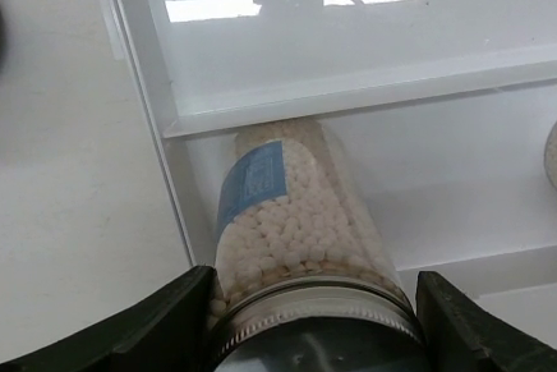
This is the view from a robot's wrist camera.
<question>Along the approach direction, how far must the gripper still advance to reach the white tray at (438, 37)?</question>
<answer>Approximately 0.132 m</answer>
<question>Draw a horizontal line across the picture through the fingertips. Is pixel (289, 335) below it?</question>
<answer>Yes</answer>
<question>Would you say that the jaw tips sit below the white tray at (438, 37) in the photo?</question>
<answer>Yes</answer>
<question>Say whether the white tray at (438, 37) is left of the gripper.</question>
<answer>No</answer>
